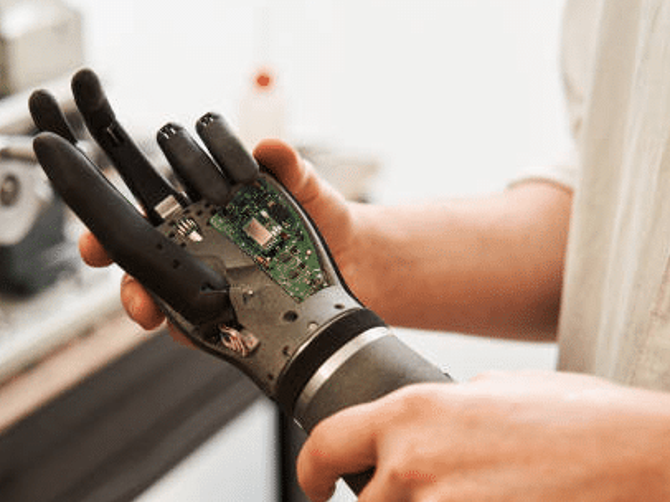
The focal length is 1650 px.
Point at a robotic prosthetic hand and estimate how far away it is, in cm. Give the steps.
Location: (230, 260)
Edge pixels: (38, 94), (388, 392)
Size in pixels = sqrt((388 - 38)**2 + (392 - 94)**2) = 460 px
Actual size ~ 26.0 cm
Depth = focal length * actual size / size in pixels = 1650 * 26.0 / 460 = 93.3 cm
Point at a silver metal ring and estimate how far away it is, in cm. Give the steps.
Location: (337, 364)
Edge pixels: (294, 407), (386, 326)
Size in pixels = sqrt((386 - 294)**2 + (407 - 326)**2) = 123 px
Actual size ~ 6.8 cm
Depth = focal length * actual size / size in pixels = 1650 * 6.8 / 123 = 91.2 cm
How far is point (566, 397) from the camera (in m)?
0.848
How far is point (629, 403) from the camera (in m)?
0.837
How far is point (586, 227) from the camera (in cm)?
111.7
